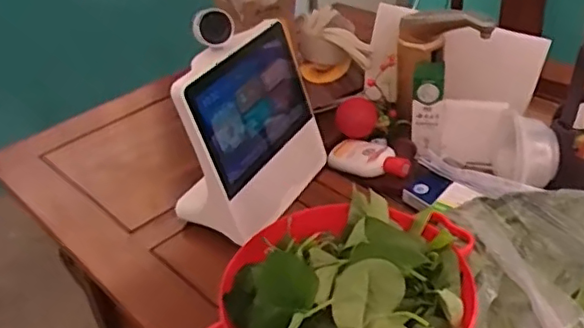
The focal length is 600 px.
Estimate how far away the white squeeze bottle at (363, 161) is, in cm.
84.0
